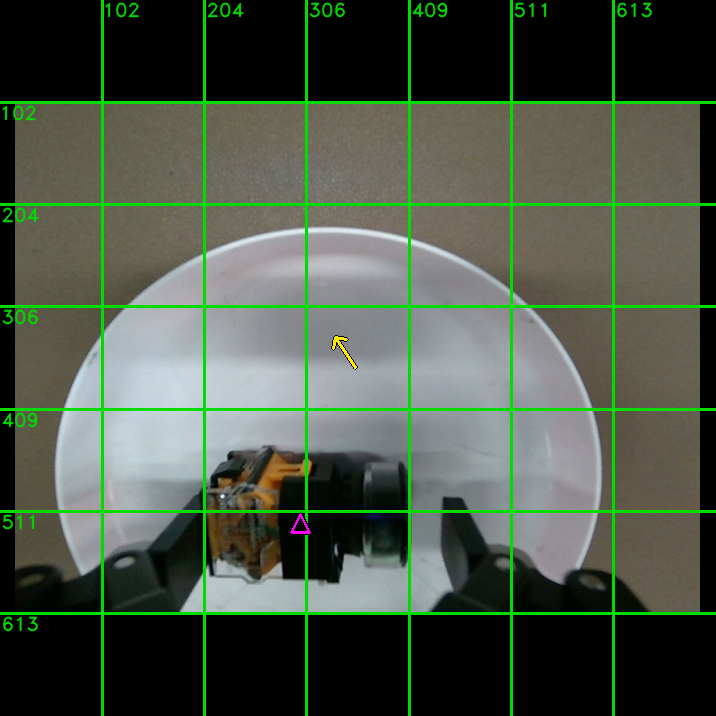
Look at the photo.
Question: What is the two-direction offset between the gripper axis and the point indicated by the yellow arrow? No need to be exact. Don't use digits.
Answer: Zero inches to the right, three inches up.

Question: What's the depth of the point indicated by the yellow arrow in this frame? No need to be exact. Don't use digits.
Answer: Six inches.

